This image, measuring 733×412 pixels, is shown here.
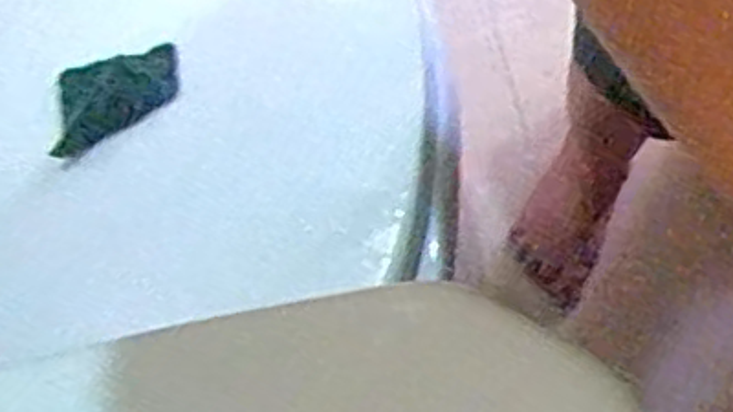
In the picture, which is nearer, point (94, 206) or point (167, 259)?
point (94, 206)

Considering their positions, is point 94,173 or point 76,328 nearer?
point 94,173

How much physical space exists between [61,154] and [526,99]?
0.55m

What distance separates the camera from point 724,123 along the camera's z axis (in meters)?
0.29

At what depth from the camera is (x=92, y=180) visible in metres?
0.67

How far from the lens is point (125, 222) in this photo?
0.71 meters

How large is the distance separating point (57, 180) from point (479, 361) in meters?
0.43

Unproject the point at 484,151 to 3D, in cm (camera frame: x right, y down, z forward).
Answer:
(11.9, -5.5, 104.7)

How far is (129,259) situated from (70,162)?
10.6cm

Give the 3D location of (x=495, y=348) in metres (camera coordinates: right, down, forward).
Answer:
(0.036, 0.040, 0.293)

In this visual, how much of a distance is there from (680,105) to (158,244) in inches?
20.08

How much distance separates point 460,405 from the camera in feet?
0.95

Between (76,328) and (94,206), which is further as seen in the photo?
(76,328)

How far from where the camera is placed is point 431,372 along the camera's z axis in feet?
0.97

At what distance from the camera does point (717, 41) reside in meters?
0.28

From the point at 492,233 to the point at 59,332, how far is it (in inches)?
18.73

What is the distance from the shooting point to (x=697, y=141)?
0.29 metres

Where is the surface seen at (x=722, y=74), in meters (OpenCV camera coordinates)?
(0.099, -0.037, 0.284)

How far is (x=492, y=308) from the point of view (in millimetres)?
296

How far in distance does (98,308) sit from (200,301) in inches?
3.00

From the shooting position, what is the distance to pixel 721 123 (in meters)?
0.29
